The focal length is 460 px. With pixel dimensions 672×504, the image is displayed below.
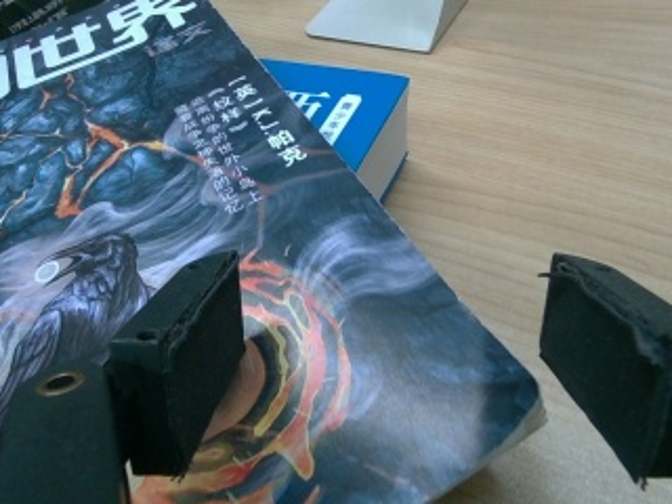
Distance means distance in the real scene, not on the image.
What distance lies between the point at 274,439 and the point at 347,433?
0.042 feet

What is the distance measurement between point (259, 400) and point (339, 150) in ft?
0.294

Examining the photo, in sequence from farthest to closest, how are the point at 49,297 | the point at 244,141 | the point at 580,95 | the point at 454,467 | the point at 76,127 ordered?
1. the point at 580,95
2. the point at 76,127
3. the point at 244,141
4. the point at 49,297
5. the point at 454,467

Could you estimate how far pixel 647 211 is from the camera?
0.535 feet

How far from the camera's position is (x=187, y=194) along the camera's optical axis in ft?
0.405

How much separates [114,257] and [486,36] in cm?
22.3

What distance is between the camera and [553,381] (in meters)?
0.136

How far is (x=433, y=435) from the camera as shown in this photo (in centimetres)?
7.6

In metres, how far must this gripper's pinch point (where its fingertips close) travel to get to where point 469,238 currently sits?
0.071

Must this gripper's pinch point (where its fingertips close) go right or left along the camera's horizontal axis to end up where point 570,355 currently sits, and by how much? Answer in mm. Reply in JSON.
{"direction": "right", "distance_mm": 31}

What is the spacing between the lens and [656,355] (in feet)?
0.203

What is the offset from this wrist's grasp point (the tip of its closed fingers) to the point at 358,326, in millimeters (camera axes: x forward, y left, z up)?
(-24, 9, -8)

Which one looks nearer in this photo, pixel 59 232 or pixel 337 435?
pixel 337 435

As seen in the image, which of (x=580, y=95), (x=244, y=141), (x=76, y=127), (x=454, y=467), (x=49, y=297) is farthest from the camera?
(x=580, y=95)

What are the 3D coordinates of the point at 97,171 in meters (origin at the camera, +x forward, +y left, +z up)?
(0.143, 0.073, 0.025)

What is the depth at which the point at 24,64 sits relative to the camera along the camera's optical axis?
0.664 feet

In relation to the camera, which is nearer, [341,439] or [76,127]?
[341,439]

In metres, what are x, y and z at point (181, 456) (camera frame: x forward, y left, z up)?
(0.064, 0.021, -0.028)

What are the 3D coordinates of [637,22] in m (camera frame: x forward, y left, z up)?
(0.226, -0.155, 0.118)

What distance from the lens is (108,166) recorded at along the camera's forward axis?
0.471ft

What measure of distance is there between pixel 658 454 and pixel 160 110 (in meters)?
0.166

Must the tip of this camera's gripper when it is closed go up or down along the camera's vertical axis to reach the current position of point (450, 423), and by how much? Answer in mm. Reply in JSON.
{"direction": "down", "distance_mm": 23}

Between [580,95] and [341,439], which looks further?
[580,95]

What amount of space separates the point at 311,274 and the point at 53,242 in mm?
72

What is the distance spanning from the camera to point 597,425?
76 mm

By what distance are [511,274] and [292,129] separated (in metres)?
0.090

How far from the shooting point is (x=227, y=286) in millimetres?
83
